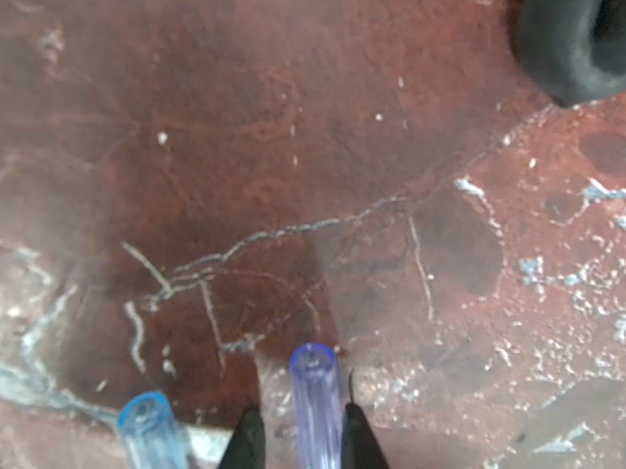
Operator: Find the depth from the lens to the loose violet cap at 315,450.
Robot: 4.3 in
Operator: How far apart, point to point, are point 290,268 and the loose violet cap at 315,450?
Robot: 1.6 in
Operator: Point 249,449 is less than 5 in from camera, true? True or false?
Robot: true
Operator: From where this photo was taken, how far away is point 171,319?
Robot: 3.6 in
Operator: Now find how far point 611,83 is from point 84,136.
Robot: 3.6 in
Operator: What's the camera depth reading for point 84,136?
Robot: 2.9 in
